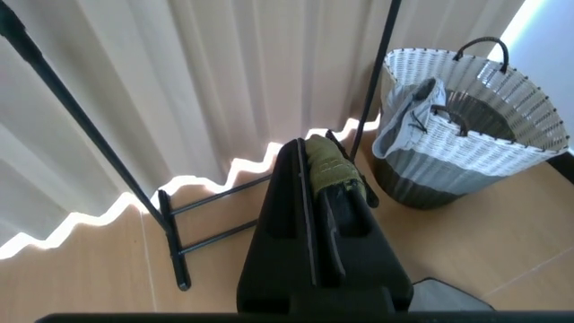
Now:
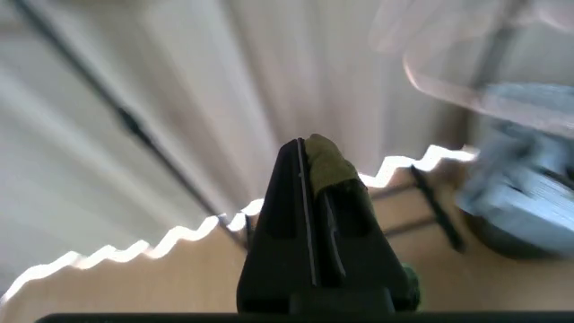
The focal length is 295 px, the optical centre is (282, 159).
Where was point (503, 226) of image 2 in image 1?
[408, 174]
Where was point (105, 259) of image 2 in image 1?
out of view
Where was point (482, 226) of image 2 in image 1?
[391, 179]
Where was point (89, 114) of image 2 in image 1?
out of view
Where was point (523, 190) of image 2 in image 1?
[423, 128]
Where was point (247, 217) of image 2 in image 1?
[164, 195]
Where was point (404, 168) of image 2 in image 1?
hidden
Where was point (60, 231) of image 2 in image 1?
out of view
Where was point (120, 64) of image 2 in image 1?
out of view
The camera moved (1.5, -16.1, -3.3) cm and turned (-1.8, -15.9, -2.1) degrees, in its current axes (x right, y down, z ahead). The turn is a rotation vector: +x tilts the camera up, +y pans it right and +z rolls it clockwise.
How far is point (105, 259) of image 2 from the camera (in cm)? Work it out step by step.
Same point in image 1: out of view, so can't triangulate
Estimated depth ≈ 134.7 cm
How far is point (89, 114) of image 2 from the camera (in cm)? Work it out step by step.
Same point in image 1: out of view, so can't triangulate
Estimated depth ≈ 68.7 cm
